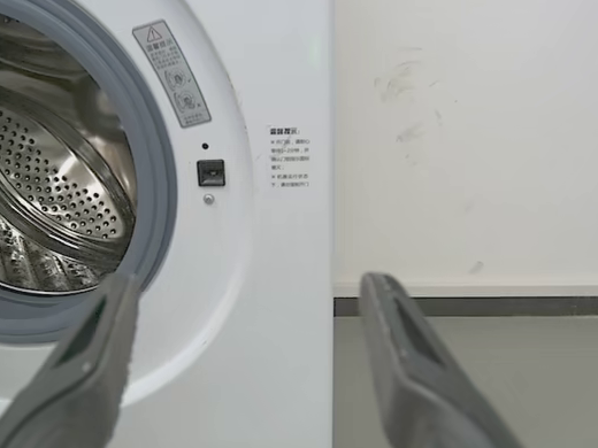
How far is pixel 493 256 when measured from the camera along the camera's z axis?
3.676 ft

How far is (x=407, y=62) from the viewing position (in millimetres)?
993

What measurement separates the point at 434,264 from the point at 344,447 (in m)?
0.434

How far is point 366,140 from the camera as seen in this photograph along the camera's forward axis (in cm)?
104.1

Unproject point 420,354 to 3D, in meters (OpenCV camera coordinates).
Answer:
(0.019, 0.020, 0.091)

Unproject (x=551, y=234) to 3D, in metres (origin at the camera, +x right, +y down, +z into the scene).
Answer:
(0.460, 0.021, 1.105)

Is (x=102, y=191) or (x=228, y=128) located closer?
(x=228, y=128)

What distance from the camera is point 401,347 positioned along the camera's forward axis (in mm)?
91

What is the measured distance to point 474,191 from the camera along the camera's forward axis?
3.524 feet

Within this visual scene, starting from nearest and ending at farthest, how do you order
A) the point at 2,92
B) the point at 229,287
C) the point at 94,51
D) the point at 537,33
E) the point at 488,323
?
the point at 94,51
the point at 229,287
the point at 2,92
the point at 537,33
the point at 488,323

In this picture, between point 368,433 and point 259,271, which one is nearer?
point 259,271

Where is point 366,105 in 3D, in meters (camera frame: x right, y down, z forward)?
(0.111, -0.206, 1.019)

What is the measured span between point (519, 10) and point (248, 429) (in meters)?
0.789

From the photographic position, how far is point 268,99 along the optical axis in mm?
424

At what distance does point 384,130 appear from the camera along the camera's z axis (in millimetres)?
1034

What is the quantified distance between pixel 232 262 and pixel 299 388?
0.136m

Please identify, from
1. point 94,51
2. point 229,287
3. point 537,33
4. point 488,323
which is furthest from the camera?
point 488,323

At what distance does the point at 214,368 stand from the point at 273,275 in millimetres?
112

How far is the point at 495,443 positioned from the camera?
0.075 metres

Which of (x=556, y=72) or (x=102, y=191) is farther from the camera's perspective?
(x=556, y=72)

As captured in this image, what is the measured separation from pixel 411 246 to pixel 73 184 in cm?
62.5

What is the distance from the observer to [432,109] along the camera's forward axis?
1.020 metres

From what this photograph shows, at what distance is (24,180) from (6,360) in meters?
0.390
